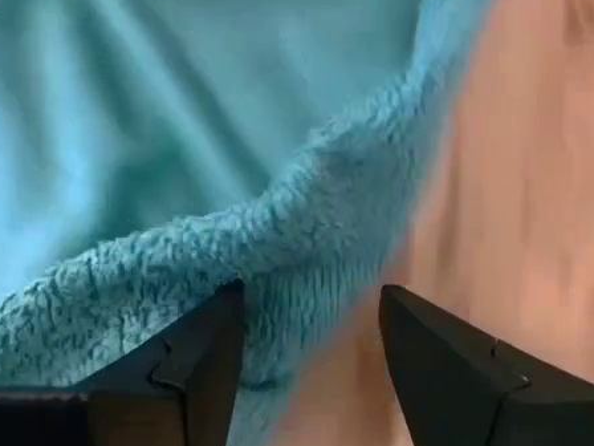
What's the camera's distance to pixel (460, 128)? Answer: 4.5in
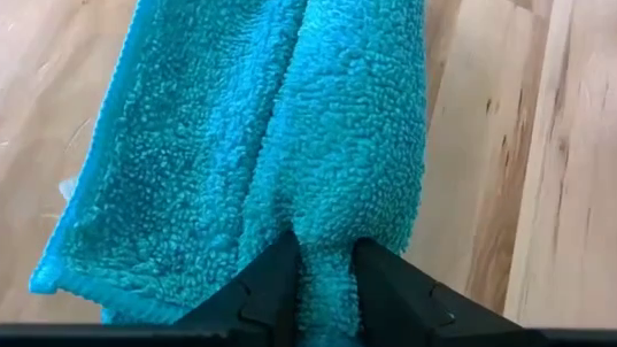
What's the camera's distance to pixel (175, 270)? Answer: 3.7in
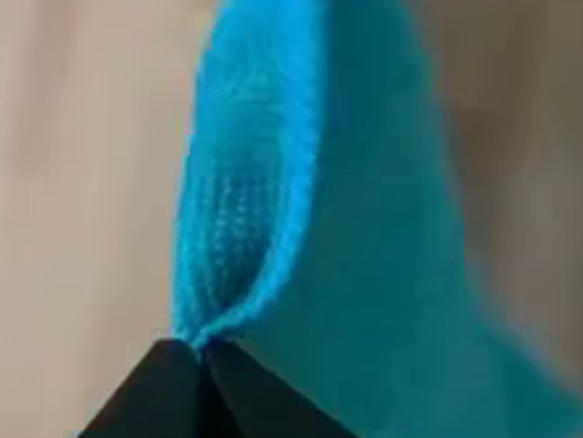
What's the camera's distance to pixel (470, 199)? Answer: 13.9in
